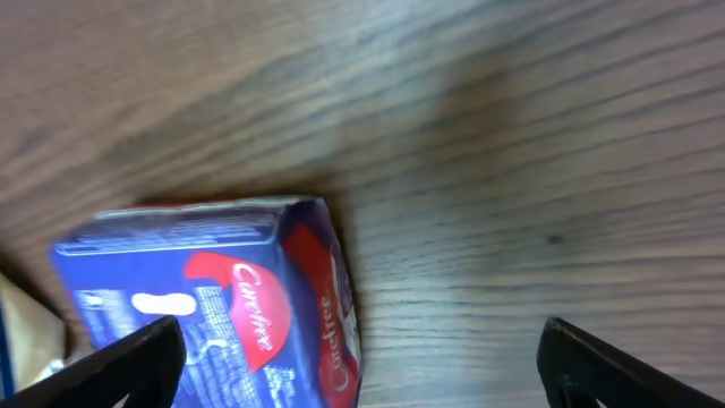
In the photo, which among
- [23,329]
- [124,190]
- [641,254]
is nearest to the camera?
[641,254]

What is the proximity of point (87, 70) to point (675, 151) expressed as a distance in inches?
10.59

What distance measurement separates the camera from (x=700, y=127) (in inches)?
5.43

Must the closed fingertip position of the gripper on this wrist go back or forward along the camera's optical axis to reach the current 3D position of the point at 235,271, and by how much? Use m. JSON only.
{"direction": "forward", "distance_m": 0.046}

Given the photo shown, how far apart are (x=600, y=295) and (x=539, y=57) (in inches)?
4.42

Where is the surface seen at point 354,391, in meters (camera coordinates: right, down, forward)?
(-0.003, 0.093, 0.181)

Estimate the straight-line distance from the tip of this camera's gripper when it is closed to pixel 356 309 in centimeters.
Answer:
11.1

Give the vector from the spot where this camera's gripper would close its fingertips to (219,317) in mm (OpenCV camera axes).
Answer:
(-57, 12, 56)

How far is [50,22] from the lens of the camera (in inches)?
7.05

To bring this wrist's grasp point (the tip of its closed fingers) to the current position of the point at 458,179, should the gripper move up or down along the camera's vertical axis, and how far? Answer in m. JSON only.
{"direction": "up", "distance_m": 0.045}

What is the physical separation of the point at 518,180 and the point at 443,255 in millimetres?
49

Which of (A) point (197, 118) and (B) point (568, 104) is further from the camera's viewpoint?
(A) point (197, 118)

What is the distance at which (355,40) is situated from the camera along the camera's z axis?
0.153 meters

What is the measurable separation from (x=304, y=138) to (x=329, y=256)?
0.184ft

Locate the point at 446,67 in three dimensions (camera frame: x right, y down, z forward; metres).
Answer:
(0.036, -0.055, 0.149)

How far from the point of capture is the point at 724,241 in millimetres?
151

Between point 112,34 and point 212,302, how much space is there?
0.450 feet

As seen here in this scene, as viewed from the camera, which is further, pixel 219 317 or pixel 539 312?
pixel 539 312

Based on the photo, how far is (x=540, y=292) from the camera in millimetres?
176

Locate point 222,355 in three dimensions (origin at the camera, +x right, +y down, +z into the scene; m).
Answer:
(-0.059, 0.066, 0.157)

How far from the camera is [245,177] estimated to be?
0.615 ft

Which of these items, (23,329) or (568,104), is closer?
(568,104)

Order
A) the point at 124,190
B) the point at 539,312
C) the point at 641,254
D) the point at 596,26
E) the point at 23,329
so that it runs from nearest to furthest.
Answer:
the point at 596,26
the point at 641,254
the point at 539,312
the point at 124,190
the point at 23,329

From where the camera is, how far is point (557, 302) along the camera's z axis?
17.6 centimetres

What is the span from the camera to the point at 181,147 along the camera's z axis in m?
0.189

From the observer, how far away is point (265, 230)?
137mm

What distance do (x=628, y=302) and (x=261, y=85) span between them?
197 millimetres
